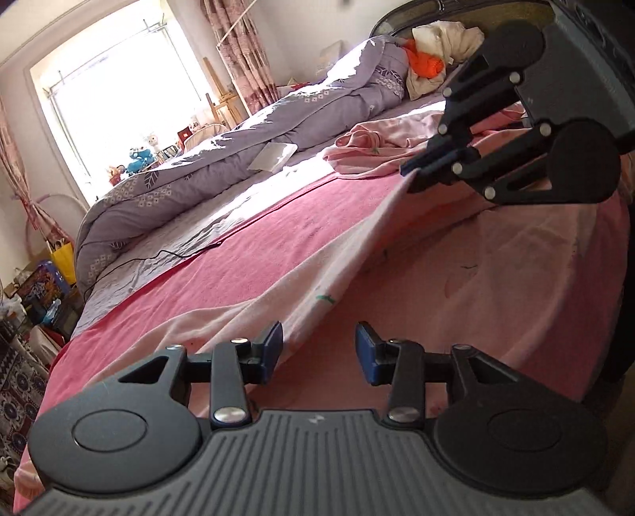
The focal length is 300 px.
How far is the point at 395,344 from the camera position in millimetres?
102

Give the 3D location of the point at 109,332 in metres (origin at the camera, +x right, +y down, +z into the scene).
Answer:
(-0.353, 0.126, 0.395)

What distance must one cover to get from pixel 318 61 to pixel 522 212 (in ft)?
7.999

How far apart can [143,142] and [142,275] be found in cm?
270.2

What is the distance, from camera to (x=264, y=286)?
1.043 feet

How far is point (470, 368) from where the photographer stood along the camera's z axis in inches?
2.97

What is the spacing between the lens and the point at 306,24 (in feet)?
6.096

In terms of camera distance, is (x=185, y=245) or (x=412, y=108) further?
(x=412, y=108)

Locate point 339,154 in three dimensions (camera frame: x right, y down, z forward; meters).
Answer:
(0.038, -0.197, 0.549)

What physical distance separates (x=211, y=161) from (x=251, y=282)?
801mm

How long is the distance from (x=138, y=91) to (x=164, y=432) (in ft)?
11.205

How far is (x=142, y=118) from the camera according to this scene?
7.995ft

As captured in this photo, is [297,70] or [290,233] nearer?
[290,233]

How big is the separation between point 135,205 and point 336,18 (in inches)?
73.07

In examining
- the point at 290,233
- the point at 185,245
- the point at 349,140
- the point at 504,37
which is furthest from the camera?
the point at 185,245

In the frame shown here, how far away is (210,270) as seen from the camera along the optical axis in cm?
43.2

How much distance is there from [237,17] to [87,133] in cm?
192.2

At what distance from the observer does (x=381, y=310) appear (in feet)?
0.627

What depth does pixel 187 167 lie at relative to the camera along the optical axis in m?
0.953

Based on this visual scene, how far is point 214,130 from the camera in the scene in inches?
68.90

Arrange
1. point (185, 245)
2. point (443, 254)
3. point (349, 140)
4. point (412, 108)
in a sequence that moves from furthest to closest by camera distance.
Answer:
point (412, 108)
point (185, 245)
point (349, 140)
point (443, 254)

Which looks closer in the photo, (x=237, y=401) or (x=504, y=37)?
(x=237, y=401)

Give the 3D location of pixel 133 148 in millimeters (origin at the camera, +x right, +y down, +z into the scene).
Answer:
(-1939, -1132, 2502)
